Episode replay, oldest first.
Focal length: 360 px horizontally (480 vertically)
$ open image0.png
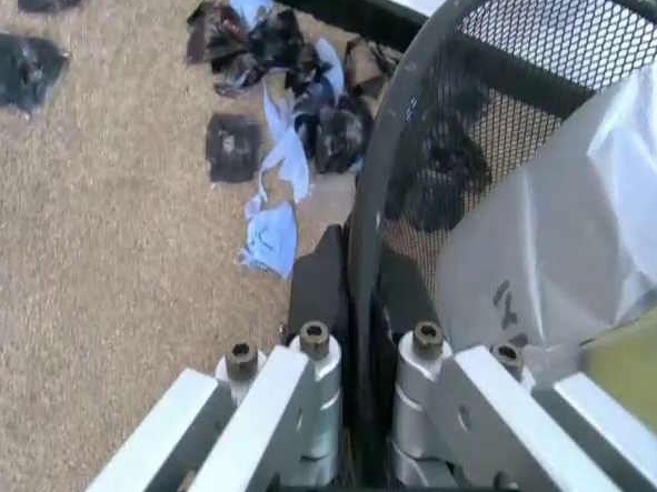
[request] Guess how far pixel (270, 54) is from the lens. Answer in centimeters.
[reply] 40.8
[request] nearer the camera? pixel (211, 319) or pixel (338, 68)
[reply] pixel (211, 319)
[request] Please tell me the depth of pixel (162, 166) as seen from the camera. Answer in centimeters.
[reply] 36.6
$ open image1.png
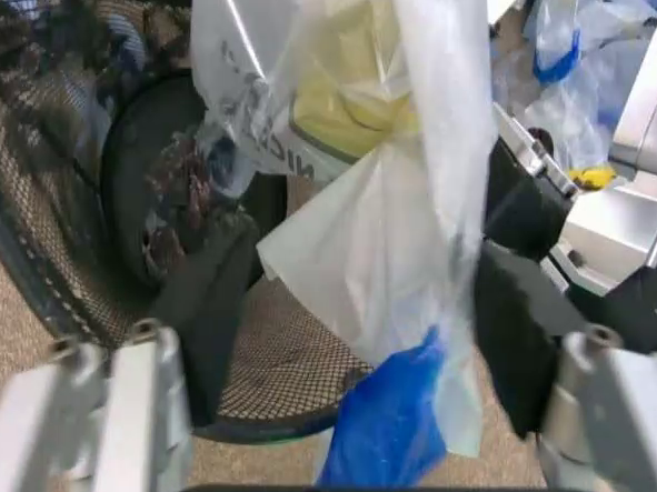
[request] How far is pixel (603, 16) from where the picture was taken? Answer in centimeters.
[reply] 69.2
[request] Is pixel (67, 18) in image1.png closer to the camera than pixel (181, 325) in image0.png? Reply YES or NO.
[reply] NO
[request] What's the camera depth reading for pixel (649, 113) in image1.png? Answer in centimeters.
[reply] 15.1
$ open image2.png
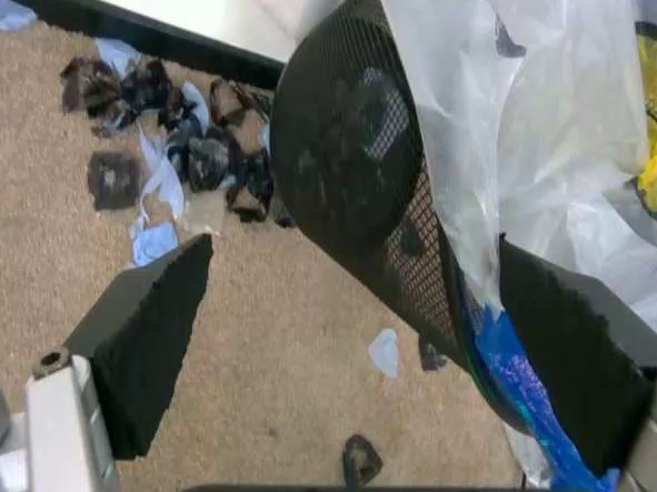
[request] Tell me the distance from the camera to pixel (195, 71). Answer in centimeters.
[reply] 52.7
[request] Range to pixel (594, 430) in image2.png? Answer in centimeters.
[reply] 8.3
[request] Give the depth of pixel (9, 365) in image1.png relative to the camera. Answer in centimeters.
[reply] 33.4
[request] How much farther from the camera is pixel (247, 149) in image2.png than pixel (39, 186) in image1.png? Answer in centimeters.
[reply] 16.9
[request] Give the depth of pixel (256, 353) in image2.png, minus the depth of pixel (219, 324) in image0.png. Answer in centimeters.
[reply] 12.9
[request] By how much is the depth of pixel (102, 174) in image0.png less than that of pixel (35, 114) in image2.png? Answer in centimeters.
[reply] 7.2
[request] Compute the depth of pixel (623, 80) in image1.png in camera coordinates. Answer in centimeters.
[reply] 58.6
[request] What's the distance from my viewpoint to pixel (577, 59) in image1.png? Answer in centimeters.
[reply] 62.6
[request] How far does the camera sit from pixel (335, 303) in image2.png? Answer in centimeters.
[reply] 56.4
